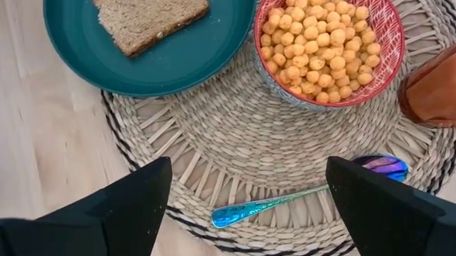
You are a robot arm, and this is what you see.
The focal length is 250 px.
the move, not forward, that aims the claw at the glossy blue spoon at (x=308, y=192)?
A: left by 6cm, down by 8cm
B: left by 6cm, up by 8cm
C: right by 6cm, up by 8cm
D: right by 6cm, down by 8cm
D
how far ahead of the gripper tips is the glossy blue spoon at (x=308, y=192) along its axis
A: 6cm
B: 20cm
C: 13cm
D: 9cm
D
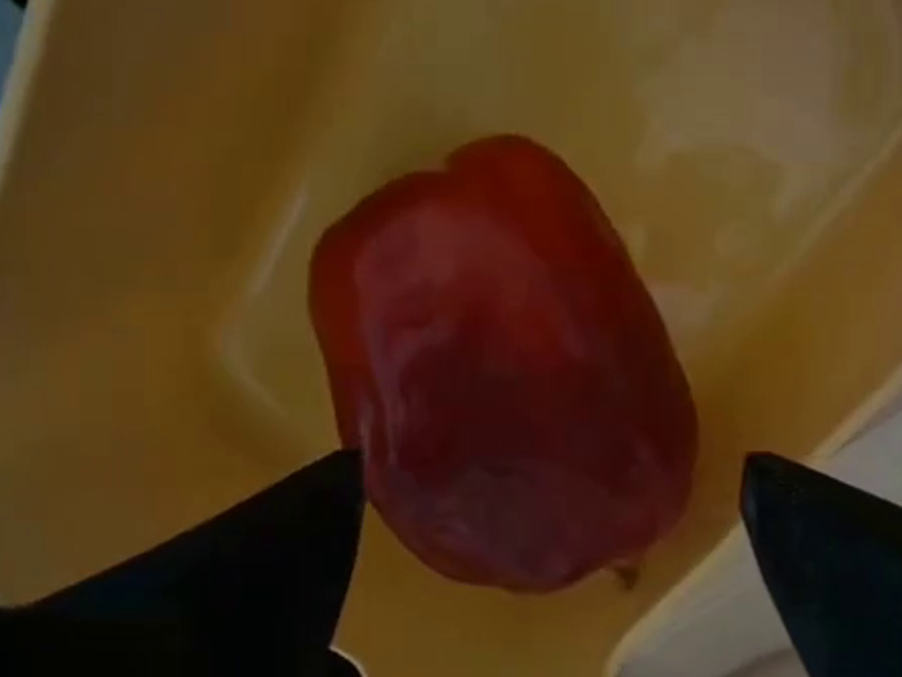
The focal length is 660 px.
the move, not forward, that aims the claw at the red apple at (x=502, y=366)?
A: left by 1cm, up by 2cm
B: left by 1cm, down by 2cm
A
